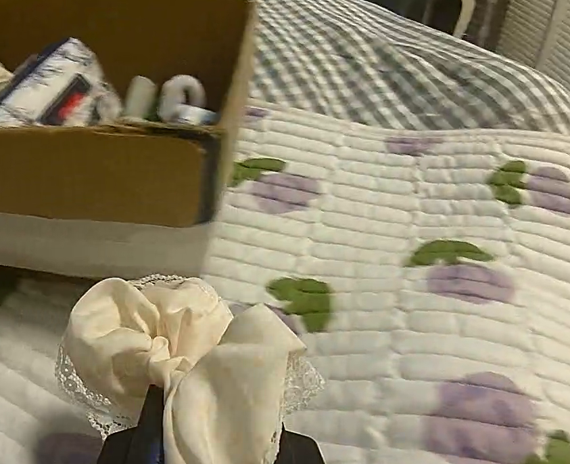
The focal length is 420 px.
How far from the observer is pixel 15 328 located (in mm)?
176

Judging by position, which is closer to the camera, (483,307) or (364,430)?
(364,430)

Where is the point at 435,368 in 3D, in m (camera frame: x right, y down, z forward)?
(0.062, 0.052, 0.154)

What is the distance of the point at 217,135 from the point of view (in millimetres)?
143

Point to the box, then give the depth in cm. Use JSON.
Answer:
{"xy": [49, 175], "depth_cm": 14.1}

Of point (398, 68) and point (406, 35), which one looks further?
point (406, 35)

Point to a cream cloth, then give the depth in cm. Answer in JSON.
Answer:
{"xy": [204, 378], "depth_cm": 8.9}

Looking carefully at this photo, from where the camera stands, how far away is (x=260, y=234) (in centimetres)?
25.6

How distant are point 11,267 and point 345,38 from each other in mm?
396

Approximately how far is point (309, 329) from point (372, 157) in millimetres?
161

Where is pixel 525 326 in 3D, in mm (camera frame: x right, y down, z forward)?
(115, 38, 168)

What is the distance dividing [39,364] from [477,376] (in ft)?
0.64

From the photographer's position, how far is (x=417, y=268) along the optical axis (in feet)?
0.71

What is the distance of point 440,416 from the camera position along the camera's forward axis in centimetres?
13.4

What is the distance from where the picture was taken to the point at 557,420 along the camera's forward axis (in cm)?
12.4

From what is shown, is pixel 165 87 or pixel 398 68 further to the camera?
pixel 398 68

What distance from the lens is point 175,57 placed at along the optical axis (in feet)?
0.94

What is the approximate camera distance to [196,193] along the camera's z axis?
159mm

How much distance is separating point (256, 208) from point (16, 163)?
161mm
